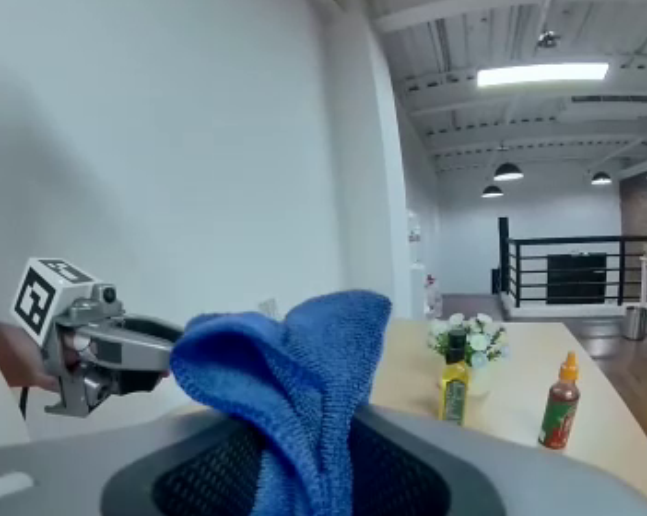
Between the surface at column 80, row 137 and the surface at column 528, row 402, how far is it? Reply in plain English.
About 112.1 centimeters apart.

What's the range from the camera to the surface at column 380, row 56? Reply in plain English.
That's 170.9 centimeters.

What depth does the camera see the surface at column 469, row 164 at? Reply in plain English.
Roughly 532.6 centimeters.

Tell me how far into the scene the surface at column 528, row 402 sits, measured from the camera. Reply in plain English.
Close to 49.8 centimeters.

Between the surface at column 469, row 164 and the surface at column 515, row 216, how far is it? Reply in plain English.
Looks like 142.4 centimeters.

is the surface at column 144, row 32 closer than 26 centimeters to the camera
no

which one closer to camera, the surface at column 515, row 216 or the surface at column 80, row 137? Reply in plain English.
That would be the surface at column 80, row 137.

